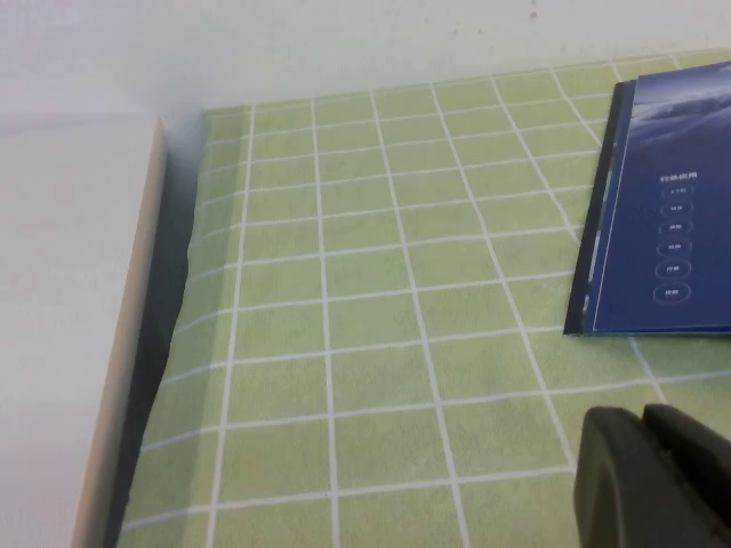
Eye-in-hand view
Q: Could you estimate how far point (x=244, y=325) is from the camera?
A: 0.369 m.
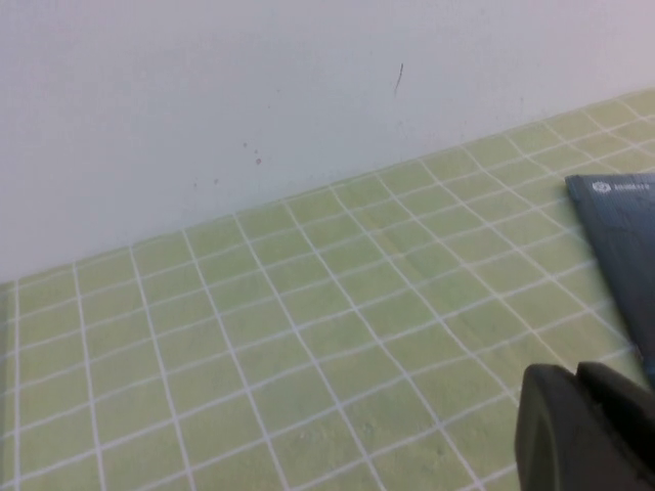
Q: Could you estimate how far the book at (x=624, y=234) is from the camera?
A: 0.532 m.
